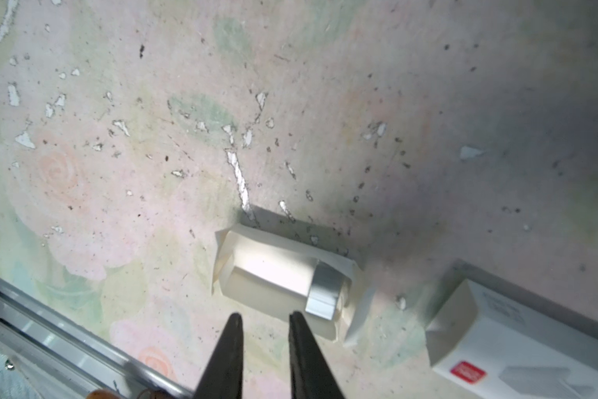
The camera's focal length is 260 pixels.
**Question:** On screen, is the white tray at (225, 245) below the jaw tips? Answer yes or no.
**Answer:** no

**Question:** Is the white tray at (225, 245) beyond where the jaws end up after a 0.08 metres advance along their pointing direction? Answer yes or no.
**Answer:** no

